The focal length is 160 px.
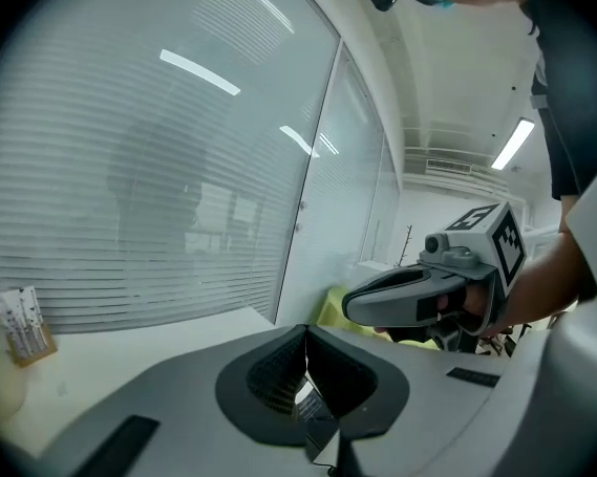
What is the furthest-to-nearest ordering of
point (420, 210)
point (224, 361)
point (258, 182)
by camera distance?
1. point (420, 210)
2. point (258, 182)
3. point (224, 361)

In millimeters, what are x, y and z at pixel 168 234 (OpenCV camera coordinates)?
(-296, -13, 306)

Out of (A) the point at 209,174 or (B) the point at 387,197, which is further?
(B) the point at 387,197

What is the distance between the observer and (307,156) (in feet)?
1.941

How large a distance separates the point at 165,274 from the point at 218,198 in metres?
0.229

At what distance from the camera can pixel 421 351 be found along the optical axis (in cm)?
5.2

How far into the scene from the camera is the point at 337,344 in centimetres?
7.1

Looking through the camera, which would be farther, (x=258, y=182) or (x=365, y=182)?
(x=365, y=182)

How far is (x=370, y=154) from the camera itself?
1.118 m

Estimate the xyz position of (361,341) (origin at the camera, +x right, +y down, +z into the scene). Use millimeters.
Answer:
(34, 55, 72)

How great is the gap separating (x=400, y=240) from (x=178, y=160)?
10.727 ft

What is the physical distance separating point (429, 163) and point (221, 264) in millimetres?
3470

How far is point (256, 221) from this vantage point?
49.0cm

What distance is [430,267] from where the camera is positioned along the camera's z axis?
0.136 meters

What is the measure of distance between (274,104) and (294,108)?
9.4 centimetres

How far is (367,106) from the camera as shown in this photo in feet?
3.099

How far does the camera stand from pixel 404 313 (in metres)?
0.102

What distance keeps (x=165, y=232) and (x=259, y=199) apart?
0.276 meters

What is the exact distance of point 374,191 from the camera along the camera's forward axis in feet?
4.317

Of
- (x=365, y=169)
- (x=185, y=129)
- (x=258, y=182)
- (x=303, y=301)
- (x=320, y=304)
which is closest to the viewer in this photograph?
(x=185, y=129)

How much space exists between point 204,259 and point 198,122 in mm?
342

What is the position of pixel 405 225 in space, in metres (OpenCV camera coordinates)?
(2.031, -0.263, 2.657)

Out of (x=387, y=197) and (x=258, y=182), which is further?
(x=387, y=197)
